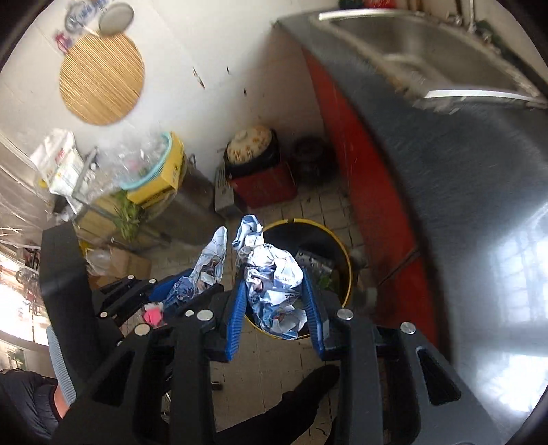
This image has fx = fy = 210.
- Please report the distance between the lens and the surface at (212, 187).
- ~108 cm.
- Hey, which is nearer the camera, the surface at (227, 277) or the surface at (299, 350)?
- The surface at (299, 350).
- depth of the surface at (387, 156)
- ~14 cm.
- For this image, determine the depth of the surface at (236, 196).
- ~103 cm.
- Work out how far the surface at (121, 264) is from the camera's viewpoint.
- ~104 cm.
- Less than 200 cm from the camera: is that where the surface at (249, 332) is? (yes/no)
- Yes.
